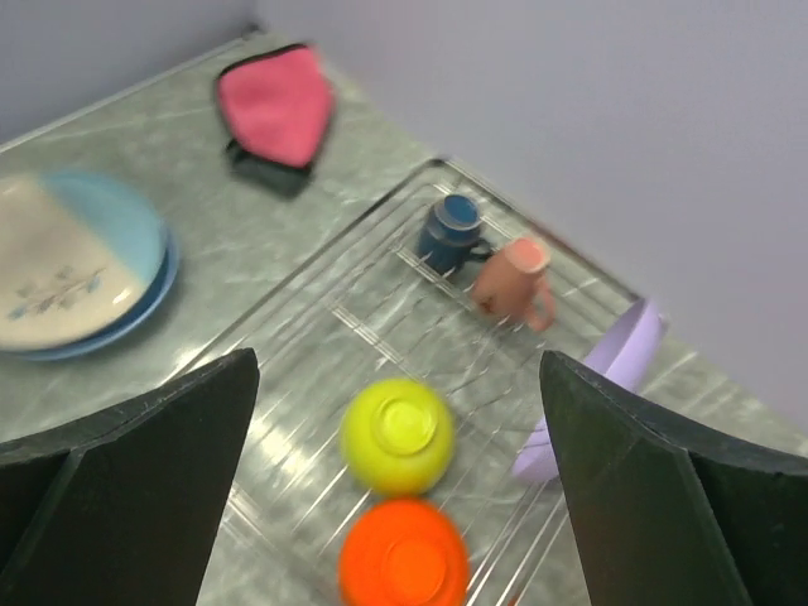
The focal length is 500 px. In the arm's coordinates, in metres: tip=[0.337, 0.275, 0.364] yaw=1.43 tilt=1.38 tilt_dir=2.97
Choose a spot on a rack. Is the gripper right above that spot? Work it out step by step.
Rack: pixel (317, 317)
Where the gripper would land: (348, 504)
Error right in the image ≈ -0.046 m
Error up in the image ≈ 0.189 m
Image right, in the arm's axes = (cos(yaw), sin(yaw)) = (cos(1.43), sin(1.43)) = (0.140, 0.990)
Image up, in the arm's axes = (-sin(yaw), cos(yaw)) = (-0.990, 0.140)
Move = error right × image right + error up × image up = -0.046 × (0.140, 0.990) + 0.189 × (-0.990, 0.140) = (-0.194, -0.019) m
Goal = tip + move = (0.337, 0.275) + (-0.194, -0.019) = (0.143, 0.256) m
Distance to move = √((-0.194)² + (-0.019)²) = 0.195 m
Lined up (within 0.02 m)? 0.195 ≥ 0.02, so no
